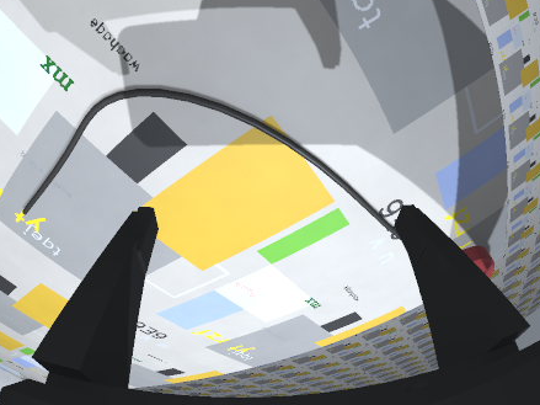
gap between jaw tips and the surface at (158, 1), in mm? Tell me briefly. Answer: Around 110 millimeters, I'd say.
gap between jaw tips and the surface at (85, 81), in mm? Tell me briefly. Answer: Around 122 millimeters, I'd say.
